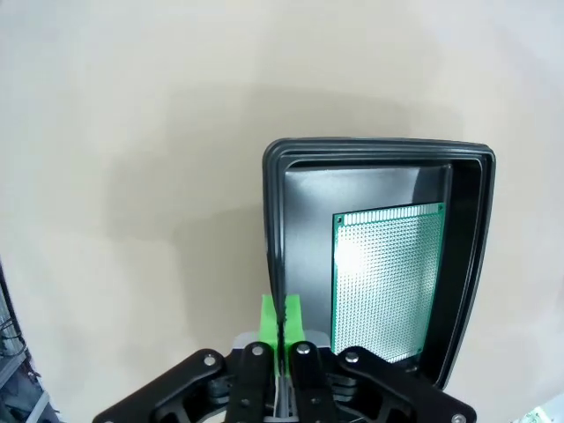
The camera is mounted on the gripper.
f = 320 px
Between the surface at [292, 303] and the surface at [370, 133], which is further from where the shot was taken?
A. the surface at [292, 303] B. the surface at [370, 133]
B. the surface at [370, 133]

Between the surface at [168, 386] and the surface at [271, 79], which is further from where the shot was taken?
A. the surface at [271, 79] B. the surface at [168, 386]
A. the surface at [271, 79]

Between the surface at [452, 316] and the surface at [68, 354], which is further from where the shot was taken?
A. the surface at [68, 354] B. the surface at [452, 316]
A. the surface at [68, 354]

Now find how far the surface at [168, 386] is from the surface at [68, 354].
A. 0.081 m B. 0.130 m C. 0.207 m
C. 0.207 m

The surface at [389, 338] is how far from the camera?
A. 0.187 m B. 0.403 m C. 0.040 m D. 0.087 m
A. 0.187 m

